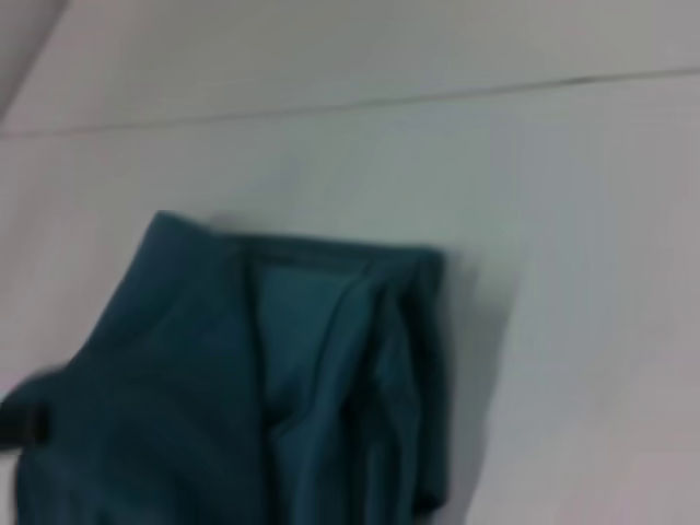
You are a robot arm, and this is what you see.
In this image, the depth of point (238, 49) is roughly sixty-two centimetres.
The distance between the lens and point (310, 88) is fifty-two centimetres.
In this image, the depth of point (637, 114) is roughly thirty-five centimetres.
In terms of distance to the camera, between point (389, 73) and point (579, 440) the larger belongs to point (389, 73).
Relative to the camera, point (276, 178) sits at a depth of forty-nine centimetres.
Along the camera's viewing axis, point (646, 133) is thirty-four centimetres out.
